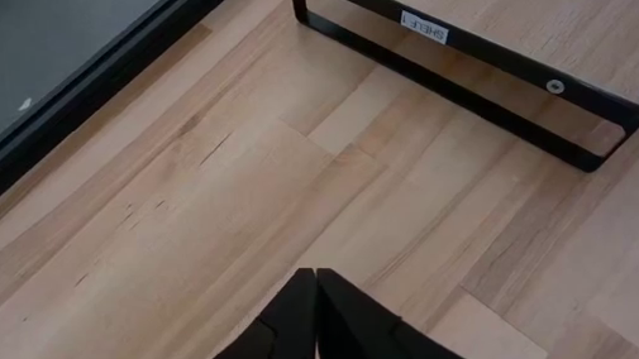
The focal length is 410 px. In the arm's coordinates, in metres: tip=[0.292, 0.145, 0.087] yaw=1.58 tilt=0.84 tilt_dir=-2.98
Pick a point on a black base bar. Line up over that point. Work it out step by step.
Black base bar: at (481, 104)
Spot straight below the gripper: (338, 354)
Offset right in the image ≈ 0.091 m
Offset up in the image ≈ 0.133 m
Image right, in the arm's axes = (cos(yaw), sin(yaw)) = (cos(1.58), sin(1.58)) = (-0.009, 1.000)
Image up, in the arm's axes = (-sin(yaw), cos(yaw)) = (-1.000, -0.009)
Move = offset right * image right + offset up * image up = 0.091 * (-0.009, 1.000) + 0.133 * (-1.000, -0.009) = (-0.134, 0.090) m
Goal = tip + move = (0.292, 0.145) + (-0.134, 0.090) = (0.158, 0.235) m
Distance to move = sqrt((-0.134)^2 + 0.090^2) = 0.161 m
Lined up before moving (within 0.02 m)? 0.161 >= 0.02, so no
